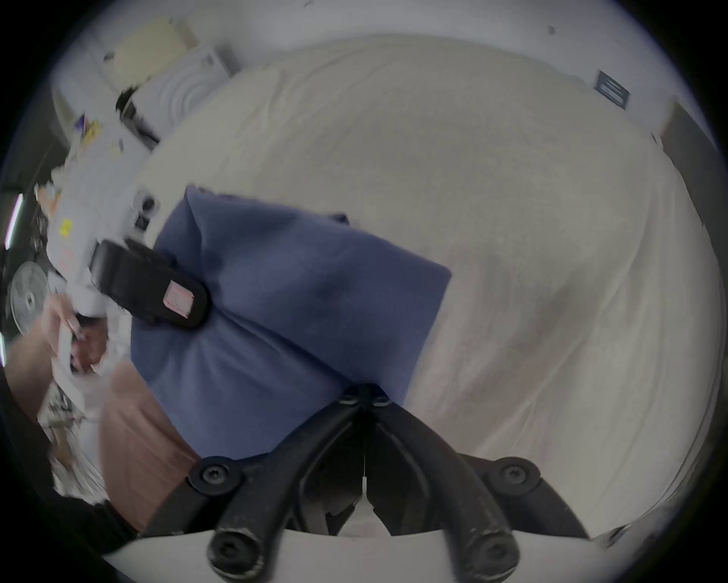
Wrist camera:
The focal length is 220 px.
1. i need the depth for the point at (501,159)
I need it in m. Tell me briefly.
The camera sees the point at (501,159) at a depth of 0.13 meters.
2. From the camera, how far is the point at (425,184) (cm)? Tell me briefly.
Measured from the camera, the point at (425,184) is 14 centimeters away.
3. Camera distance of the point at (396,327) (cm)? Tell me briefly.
The range from the camera to the point at (396,327) is 12 centimeters.
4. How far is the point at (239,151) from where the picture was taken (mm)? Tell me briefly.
The z-distance from the camera to the point at (239,151) is 212 millimeters.
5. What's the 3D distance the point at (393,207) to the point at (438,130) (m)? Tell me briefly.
The point at (438,130) lies at a distance from the point at (393,207) of about 0.10 meters.
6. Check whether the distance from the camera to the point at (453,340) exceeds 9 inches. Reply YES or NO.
NO
